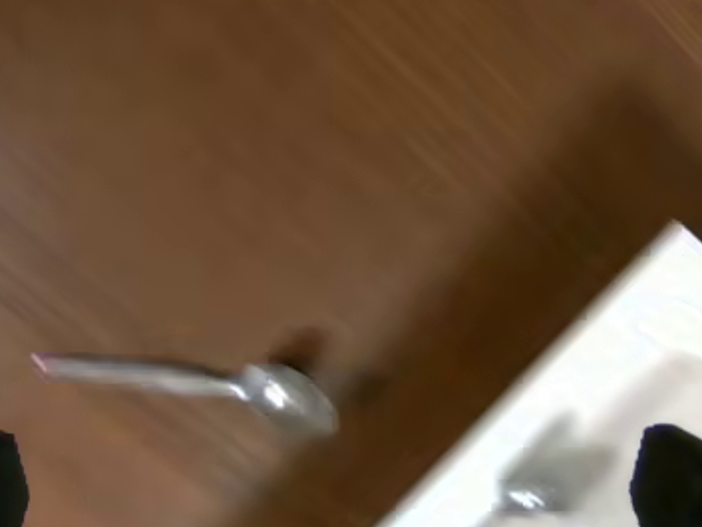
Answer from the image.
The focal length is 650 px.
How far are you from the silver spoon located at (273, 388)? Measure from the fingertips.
around 7.7 inches
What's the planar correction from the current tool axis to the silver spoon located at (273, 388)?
left: 1.0 inches, then down: 4.6 inches
